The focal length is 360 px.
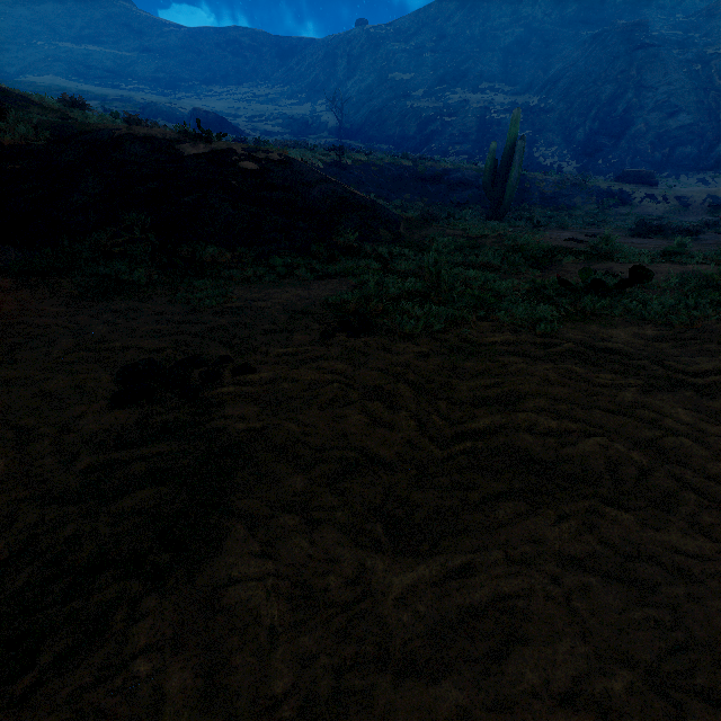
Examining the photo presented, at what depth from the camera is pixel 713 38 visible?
134ft

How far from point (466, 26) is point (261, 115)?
40.9 m

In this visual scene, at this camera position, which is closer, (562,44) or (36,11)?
(562,44)

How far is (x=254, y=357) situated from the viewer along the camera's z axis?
268 centimetres

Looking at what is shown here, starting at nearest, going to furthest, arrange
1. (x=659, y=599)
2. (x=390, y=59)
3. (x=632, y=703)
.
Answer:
(x=632, y=703), (x=659, y=599), (x=390, y=59)

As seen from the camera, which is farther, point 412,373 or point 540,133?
point 540,133

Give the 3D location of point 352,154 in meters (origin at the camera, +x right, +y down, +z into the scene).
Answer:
(-0.47, -11.50, 20.17)

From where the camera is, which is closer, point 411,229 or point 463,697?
point 463,697

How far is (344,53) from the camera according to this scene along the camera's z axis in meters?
72.5

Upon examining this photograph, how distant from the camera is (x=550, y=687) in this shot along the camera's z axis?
2.81ft

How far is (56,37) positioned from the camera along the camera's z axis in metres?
75.1

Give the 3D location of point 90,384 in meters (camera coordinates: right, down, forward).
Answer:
(-1.69, 0.15, 2.26)

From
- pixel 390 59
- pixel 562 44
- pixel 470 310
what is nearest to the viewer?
pixel 470 310

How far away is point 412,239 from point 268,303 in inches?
263

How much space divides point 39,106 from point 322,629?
13.6m

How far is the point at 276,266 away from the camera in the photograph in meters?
5.81

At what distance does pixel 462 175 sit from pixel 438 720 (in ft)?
84.6

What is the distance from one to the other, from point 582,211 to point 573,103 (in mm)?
32755

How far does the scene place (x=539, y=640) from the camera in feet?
3.10

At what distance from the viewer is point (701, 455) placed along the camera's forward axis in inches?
64.5

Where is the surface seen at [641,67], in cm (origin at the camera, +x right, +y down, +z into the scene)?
(3038, -3172, 3897)

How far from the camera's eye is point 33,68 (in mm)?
64438

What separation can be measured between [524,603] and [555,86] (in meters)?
62.5
